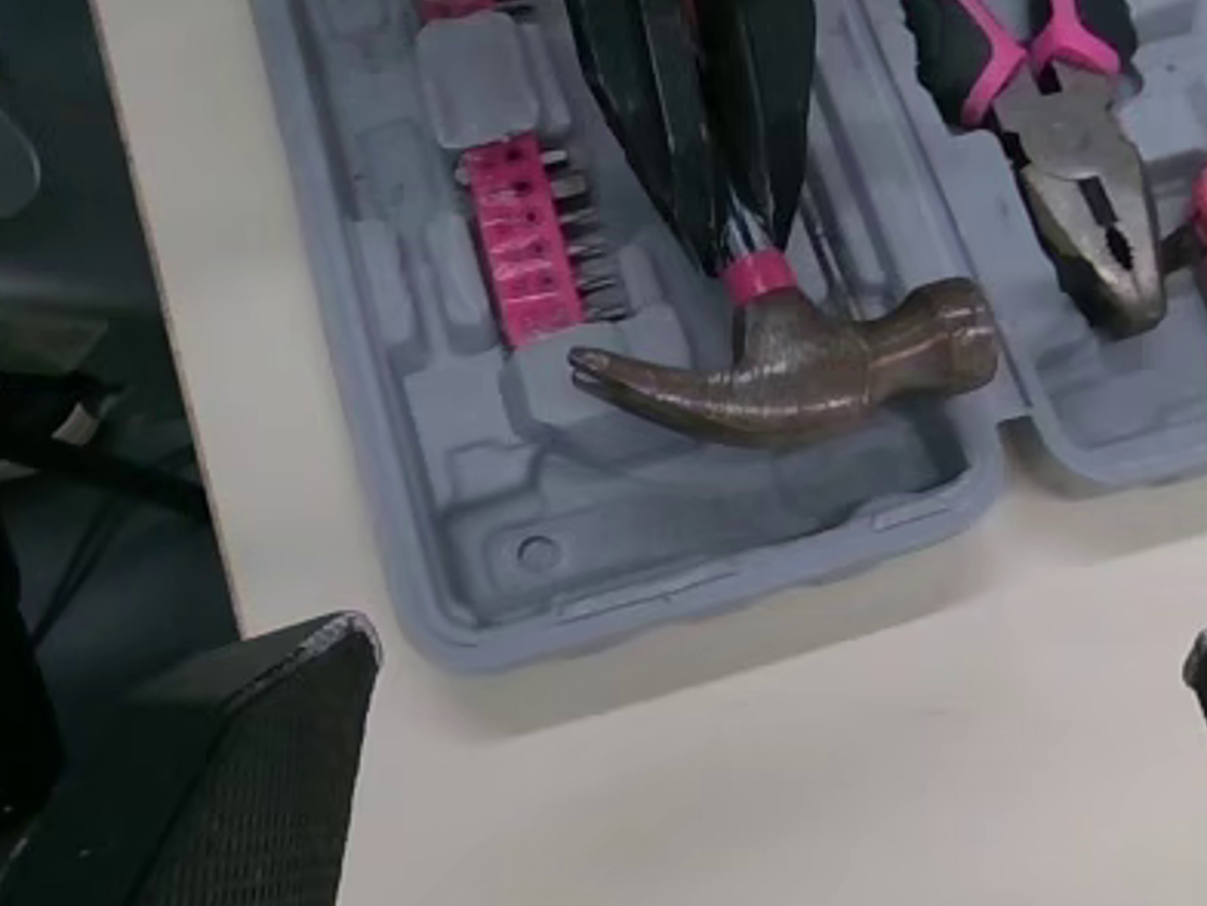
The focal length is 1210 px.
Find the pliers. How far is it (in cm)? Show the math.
Pixel: (1045, 90)
Edges: (935, 97), (1130, 21)
Size in the image = √((1130 − 935)² + (97 − 21)²) = 209 px
True size ≈ 4.7 cm
Distance = focal length × true size ÷ size in the image = 1210 × 4.7 ÷ 209 = 27.2 cm
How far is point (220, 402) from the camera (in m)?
0.253
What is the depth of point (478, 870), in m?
0.226
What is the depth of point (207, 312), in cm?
25.8
